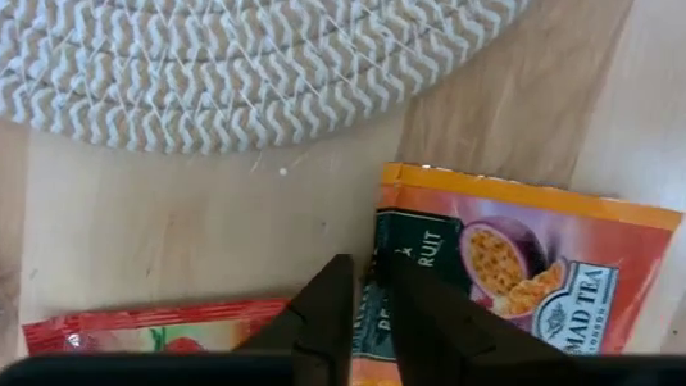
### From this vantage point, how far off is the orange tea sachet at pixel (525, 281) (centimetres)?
10.3

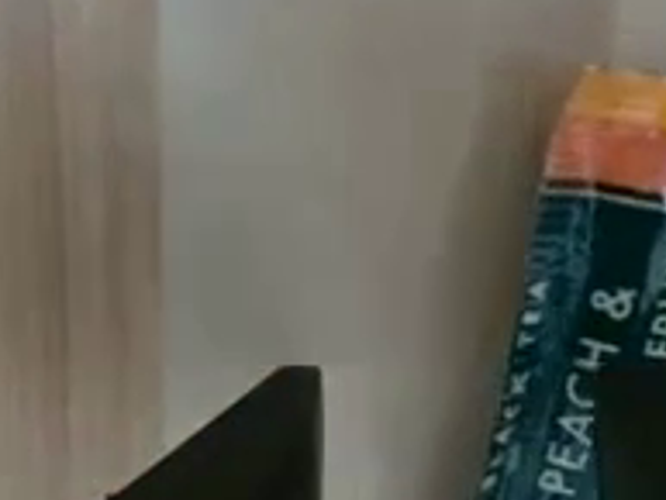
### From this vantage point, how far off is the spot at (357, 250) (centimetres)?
11.1

